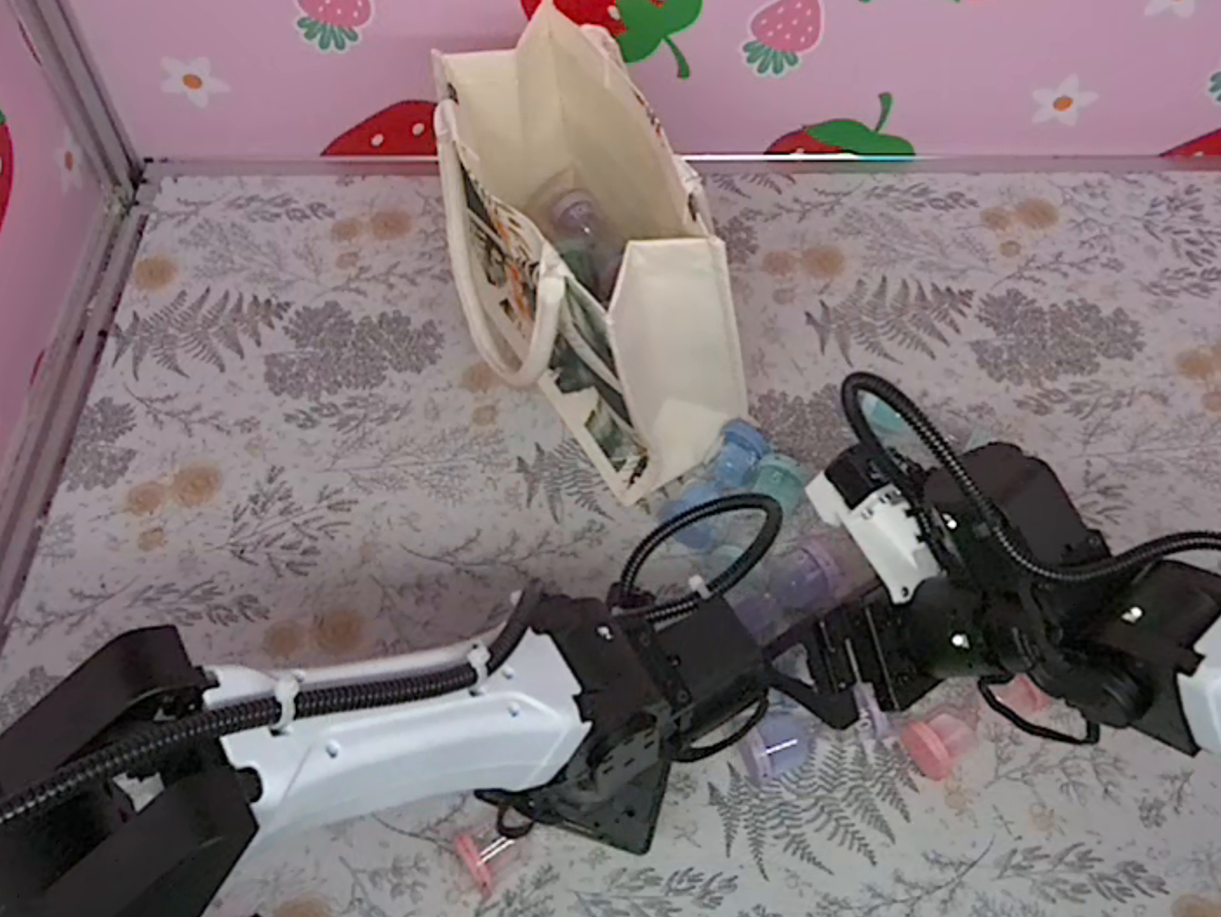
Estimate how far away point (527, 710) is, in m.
0.562
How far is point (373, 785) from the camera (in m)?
0.503
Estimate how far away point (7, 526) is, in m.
1.041
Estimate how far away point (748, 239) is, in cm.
118.1
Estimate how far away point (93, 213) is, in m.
1.259
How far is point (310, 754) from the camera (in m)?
0.480
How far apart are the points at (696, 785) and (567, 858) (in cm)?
9.8
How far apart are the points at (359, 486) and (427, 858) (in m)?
0.294
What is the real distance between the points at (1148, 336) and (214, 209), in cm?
86.7
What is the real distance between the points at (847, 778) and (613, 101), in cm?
51.1
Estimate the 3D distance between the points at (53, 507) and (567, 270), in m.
0.491
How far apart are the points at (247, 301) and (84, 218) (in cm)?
23.2
